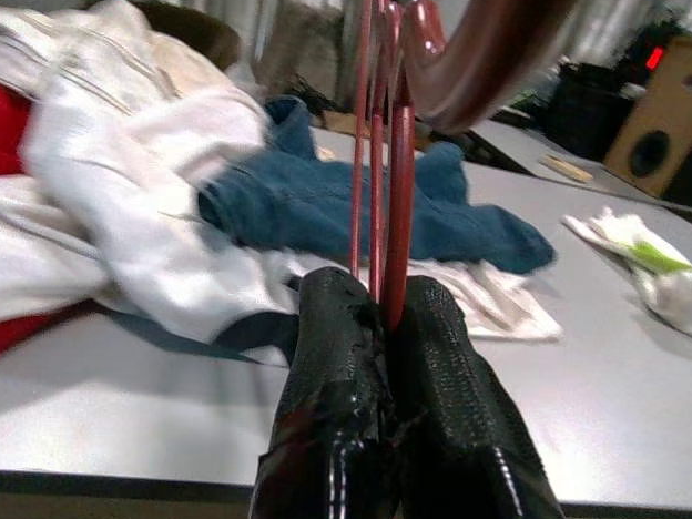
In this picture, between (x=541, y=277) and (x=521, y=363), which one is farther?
(x=541, y=277)

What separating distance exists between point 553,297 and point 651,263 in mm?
201

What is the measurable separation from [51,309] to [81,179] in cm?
7.2

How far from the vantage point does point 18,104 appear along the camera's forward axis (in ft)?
1.00

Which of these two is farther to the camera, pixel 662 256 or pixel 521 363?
pixel 662 256

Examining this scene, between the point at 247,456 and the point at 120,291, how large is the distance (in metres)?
0.12

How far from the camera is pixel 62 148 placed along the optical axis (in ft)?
0.79

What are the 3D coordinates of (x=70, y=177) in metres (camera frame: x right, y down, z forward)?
(-0.147, -0.043, 0.237)

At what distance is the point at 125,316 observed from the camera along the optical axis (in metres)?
0.29

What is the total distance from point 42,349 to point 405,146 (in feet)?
0.87

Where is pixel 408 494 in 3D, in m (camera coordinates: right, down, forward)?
(0.008, 0.032, 0.061)

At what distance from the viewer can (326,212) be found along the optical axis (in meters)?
0.32

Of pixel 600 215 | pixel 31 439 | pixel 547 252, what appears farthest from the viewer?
pixel 600 215

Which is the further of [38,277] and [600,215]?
[600,215]

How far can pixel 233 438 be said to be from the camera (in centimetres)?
23.5

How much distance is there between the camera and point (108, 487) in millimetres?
205

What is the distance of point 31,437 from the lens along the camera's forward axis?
0.21m

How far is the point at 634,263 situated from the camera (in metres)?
0.59

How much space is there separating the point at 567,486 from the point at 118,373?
26.7cm

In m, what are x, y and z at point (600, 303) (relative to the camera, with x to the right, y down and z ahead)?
(0.272, 0.047, 0.485)

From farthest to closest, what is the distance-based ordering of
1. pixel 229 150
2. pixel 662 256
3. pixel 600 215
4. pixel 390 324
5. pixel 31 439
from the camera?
pixel 600 215, pixel 662 256, pixel 229 150, pixel 31 439, pixel 390 324

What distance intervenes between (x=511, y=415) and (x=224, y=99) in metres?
0.40

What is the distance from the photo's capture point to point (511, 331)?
0.39m
